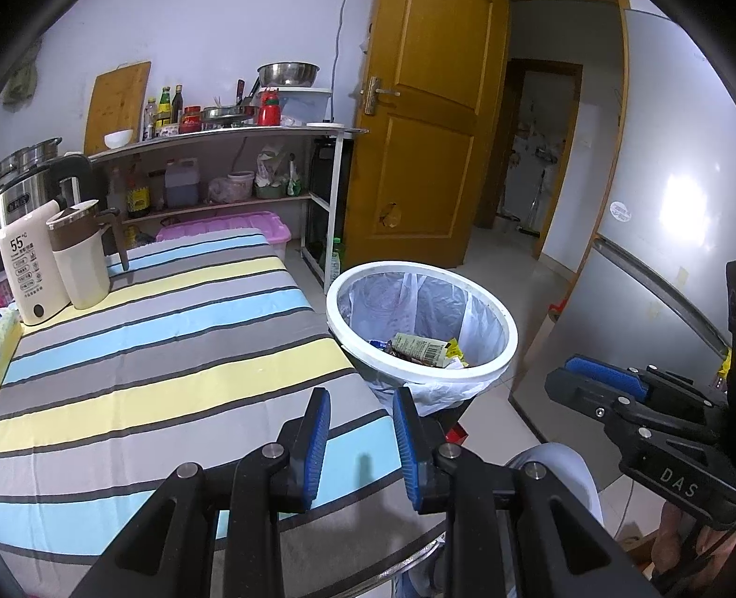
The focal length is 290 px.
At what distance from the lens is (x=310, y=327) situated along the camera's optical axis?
0.296 metres

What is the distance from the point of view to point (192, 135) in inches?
27.17

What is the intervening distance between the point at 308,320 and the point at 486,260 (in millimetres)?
1987

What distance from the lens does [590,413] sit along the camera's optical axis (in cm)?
10.2

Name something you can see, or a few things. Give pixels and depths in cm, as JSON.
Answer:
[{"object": "striped table", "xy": [147, 349], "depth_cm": 22.6}]

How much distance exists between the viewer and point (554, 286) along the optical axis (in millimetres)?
1890

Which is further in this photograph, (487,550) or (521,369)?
(521,369)

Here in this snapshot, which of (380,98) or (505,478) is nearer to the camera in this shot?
(505,478)

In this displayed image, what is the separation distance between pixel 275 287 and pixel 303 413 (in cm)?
19.4

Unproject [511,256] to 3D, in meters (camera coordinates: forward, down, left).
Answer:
(2.250, -0.386, -1.237)

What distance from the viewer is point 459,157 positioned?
52.85 inches

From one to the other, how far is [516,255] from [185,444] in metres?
2.664

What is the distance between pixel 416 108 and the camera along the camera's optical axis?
110.0cm

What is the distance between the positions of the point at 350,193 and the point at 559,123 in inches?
116.95

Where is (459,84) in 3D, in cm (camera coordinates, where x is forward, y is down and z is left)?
(108.6, -107.9, -45.2)

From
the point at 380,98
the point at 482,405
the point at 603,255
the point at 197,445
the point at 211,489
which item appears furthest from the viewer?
the point at 380,98

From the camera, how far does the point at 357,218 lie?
1.303 meters

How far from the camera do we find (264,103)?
792 mm
